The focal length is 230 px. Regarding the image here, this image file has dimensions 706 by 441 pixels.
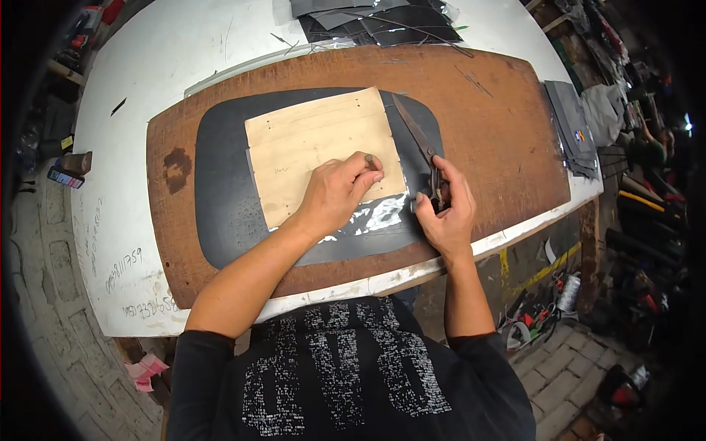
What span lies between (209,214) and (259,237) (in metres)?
0.099

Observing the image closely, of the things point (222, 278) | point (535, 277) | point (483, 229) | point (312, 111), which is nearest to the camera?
point (222, 278)

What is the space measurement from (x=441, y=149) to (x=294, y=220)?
0.256m

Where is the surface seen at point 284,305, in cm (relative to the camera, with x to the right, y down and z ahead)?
(-12.2, 13.7, 35.5)

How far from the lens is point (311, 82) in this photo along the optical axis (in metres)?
0.315

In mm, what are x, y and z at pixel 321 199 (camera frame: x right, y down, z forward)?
(-41, -30, 263)

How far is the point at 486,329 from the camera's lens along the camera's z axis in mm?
313

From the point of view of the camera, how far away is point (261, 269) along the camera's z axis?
266 millimetres

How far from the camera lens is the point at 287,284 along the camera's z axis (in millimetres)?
334

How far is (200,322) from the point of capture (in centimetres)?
22.9

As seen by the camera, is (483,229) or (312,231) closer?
(312,231)

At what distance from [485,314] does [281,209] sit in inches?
14.65

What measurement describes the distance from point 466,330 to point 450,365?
12.1 centimetres

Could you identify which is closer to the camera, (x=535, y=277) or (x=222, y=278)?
(x=222, y=278)

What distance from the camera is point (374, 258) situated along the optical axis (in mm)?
346

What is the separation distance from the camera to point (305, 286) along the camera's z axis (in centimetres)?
33.9

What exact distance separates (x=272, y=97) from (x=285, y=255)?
0.827 feet

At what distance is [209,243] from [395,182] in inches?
12.31

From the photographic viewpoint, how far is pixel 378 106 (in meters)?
0.311

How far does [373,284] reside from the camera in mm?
369

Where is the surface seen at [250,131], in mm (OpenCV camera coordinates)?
(-162, -143, 300)

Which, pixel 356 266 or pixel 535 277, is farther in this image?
pixel 535 277

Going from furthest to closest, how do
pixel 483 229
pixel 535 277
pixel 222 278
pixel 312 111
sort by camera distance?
1. pixel 535 277
2. pixel 483 229
3. pixel 312 111
4. pixel 222 278
